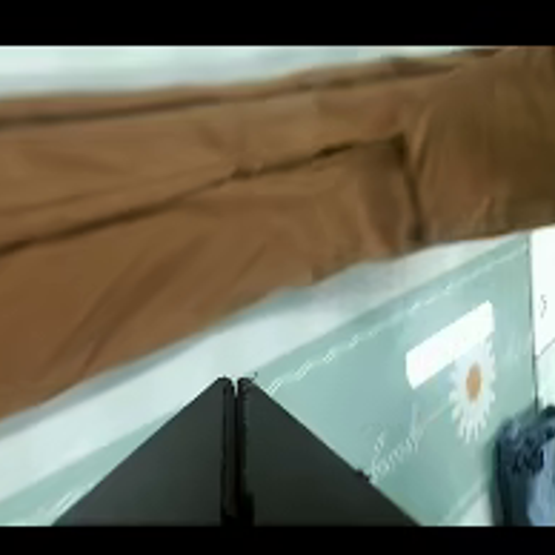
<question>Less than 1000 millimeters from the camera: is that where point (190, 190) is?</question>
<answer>Yep</answer>
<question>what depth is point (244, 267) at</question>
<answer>447 millimeters</answer>
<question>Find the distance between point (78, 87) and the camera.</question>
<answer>342 millimeters</answer>
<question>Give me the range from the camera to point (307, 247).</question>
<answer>498 millimeters</answer>
